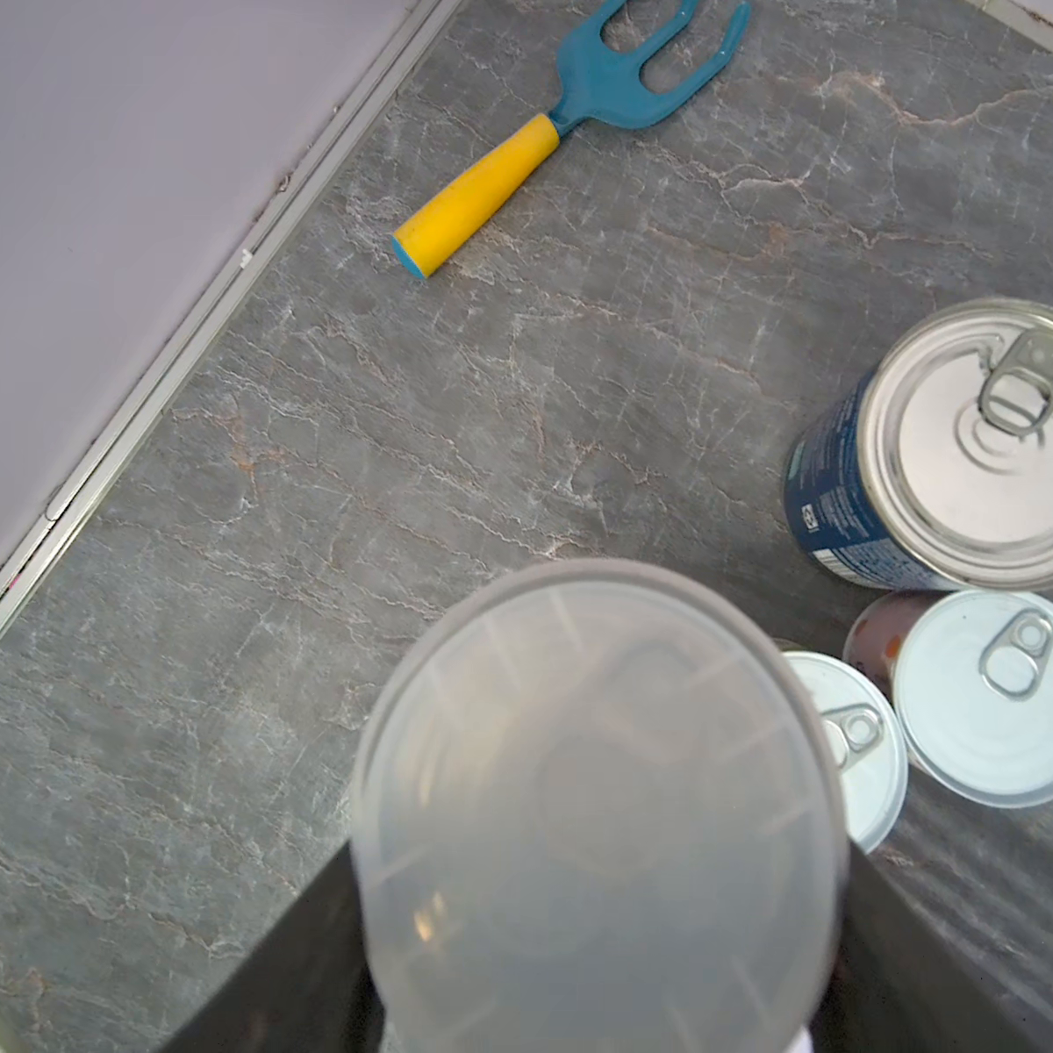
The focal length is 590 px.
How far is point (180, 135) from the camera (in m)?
0.325
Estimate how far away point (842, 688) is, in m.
0.225
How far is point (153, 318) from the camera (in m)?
0.375
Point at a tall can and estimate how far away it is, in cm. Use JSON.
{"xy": [977, 473], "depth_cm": 18.4}
